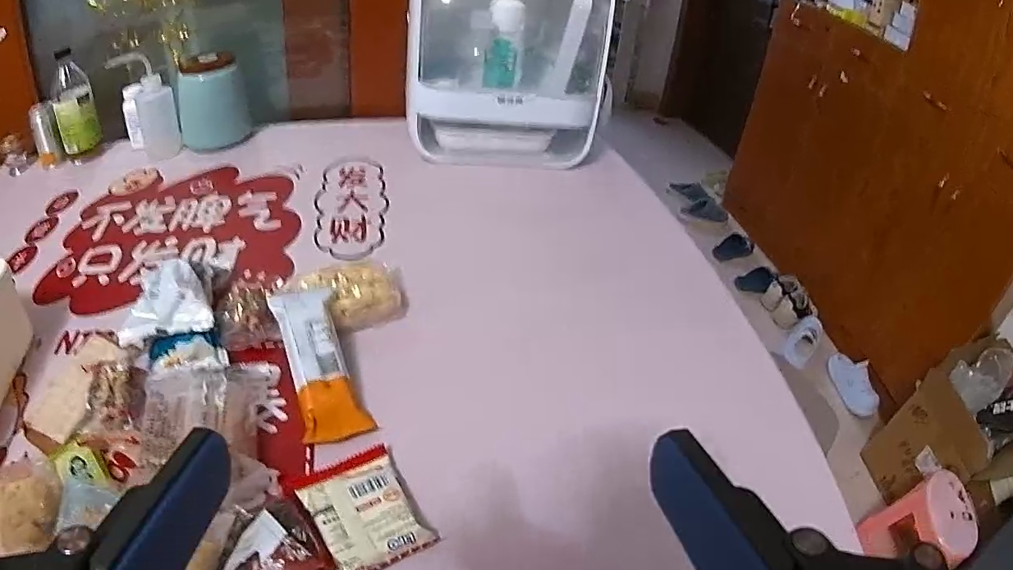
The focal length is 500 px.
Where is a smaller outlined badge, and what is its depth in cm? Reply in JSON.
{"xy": [350, 210], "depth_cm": 57.0}
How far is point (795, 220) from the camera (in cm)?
160.9
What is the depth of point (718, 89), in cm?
258.2
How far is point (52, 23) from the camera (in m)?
0.584
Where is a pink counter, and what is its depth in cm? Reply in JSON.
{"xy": [561, 345], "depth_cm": 42.5}
